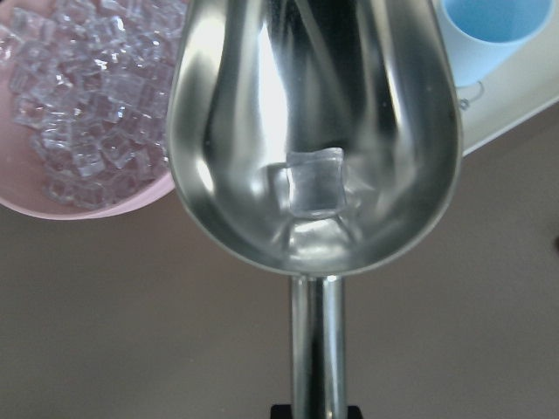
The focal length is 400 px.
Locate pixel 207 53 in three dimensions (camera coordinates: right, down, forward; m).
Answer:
(-0.026, -0.056, 0.145)

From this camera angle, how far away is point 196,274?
1.146ft

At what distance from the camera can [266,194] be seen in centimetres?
14.1

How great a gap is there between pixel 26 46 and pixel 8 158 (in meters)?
0.090

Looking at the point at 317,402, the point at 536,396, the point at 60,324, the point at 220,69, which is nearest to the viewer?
the point at 317,402

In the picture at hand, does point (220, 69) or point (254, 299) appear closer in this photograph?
point (220, 69)

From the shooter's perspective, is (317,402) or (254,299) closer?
(317,402)

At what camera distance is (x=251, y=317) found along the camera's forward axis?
33.8 cm

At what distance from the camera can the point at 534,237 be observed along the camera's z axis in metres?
0.329

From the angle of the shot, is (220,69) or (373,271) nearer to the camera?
(220,69)

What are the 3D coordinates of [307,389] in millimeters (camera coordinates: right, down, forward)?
(8, 52, 116)

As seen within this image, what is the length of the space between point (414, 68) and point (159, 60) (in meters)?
0.240

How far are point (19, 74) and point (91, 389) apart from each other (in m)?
0.263

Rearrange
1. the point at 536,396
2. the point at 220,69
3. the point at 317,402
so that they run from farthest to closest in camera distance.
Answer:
the point at 536,396
the point at 220,69
the point at 317,402

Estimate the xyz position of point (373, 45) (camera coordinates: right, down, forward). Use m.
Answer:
(0.034, -0.060, 0.149)

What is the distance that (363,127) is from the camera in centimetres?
14.6

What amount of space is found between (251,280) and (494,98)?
260mm

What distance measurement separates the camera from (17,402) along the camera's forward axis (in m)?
0.341

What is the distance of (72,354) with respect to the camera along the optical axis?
345mm

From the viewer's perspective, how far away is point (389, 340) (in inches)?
12.79

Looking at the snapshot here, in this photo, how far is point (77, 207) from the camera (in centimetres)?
31.0

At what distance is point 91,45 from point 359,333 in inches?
12.45

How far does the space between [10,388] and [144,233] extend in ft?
0.568
